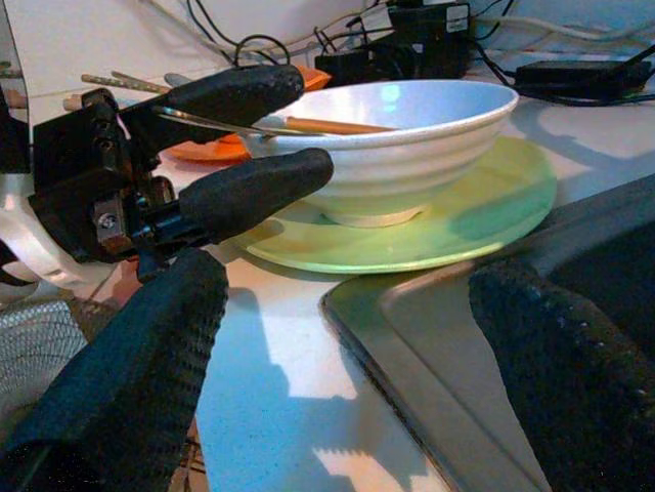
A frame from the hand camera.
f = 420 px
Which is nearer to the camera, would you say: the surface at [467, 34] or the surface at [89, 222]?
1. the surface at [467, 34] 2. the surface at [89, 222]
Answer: 2
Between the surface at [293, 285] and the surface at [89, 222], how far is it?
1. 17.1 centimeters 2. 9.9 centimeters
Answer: 2
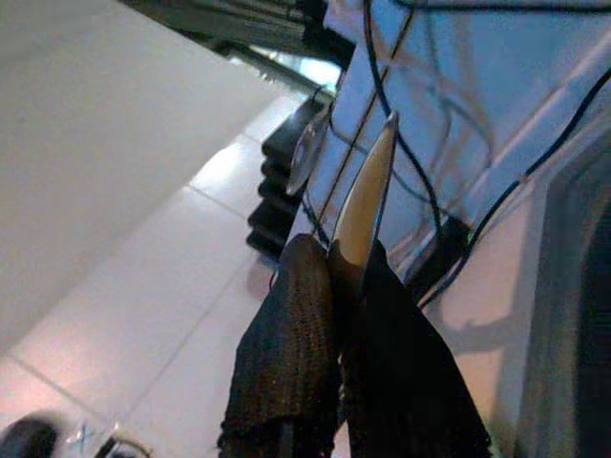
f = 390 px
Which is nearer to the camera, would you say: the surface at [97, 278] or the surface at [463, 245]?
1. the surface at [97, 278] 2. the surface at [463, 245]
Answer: 2
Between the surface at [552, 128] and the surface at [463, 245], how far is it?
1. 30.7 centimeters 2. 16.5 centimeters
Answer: 2
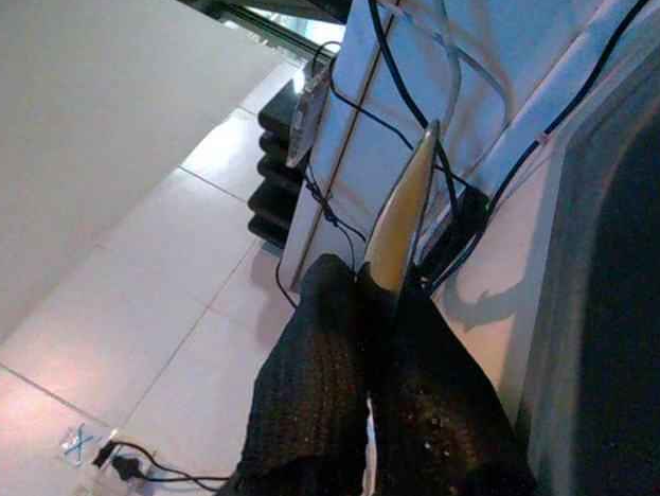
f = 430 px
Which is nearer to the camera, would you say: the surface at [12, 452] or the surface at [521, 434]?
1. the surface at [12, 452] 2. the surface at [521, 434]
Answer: 2
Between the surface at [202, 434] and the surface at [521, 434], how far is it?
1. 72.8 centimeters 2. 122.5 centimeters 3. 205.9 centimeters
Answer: 1
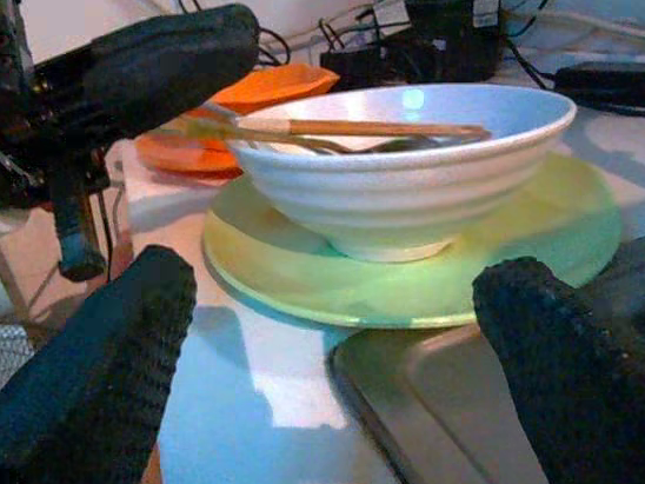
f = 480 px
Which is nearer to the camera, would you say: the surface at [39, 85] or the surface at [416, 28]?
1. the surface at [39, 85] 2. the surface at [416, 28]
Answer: 1
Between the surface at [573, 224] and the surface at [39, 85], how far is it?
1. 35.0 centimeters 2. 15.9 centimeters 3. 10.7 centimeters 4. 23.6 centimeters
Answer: 4
